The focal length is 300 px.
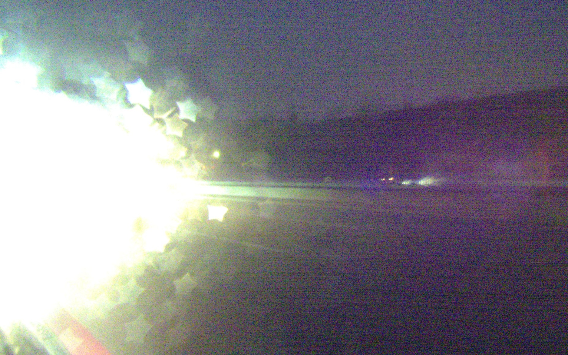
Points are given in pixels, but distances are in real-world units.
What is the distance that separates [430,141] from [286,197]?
2929cm

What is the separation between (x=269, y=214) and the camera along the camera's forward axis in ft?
40.7

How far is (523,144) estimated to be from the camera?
3301 centimetres

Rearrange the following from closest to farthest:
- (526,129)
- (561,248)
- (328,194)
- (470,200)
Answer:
1. (561,248)
2. (470,200)
3. (328,194)
4. (526,129)

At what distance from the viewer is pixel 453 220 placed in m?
10.9

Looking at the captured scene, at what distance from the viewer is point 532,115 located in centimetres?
3598

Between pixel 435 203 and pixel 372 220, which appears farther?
pixel 435 203

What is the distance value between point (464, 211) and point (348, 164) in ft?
116

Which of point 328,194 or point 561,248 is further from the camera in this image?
point 328,194

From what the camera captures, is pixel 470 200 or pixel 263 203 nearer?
pixel 470 200

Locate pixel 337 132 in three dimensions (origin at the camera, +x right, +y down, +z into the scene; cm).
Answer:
(819, -673, 4691)

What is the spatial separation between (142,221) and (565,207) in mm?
14168

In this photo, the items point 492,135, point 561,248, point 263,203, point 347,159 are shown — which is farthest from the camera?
point 347,159

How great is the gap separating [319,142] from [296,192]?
118ft

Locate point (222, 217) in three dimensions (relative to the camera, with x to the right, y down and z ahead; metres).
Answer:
(-2.37, 1.48, 11.54)

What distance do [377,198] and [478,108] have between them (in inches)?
1428

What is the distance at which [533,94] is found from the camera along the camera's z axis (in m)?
37.7

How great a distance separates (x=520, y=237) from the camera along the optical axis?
7.56 m

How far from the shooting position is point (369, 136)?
51.4 metres

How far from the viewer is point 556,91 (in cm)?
3628

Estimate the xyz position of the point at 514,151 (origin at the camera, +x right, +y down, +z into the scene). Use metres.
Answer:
(24.88, -2.77, 33.19)

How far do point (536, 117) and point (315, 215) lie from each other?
123ft

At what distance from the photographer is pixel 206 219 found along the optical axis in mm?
10966
